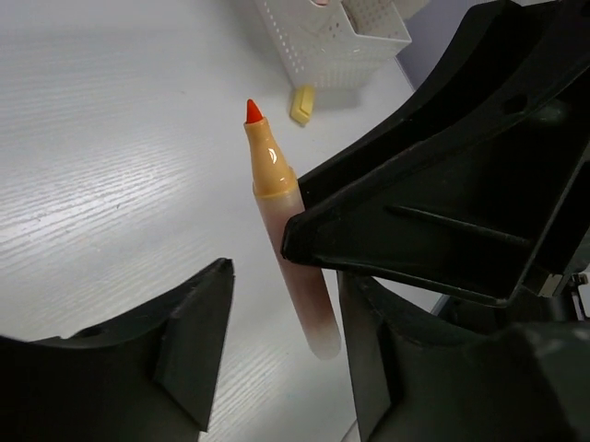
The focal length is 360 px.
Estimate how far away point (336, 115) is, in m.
0.47
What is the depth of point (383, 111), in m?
0.54
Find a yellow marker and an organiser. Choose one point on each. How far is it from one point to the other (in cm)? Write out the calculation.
Yellow marker: at (301, 106), depth ≈ 40.8 cm
Organiser: at (333, 45), depth ≈ 37.6 cm
Offset across the image ≈ 6.3 cm
Depth offset = 40.8 − 37.6 = 3.2 cm
Total distance = √(offset across the image² + depth offset²) = √(6.3² + 3.2²) = 7.1 cm
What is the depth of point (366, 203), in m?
0.11
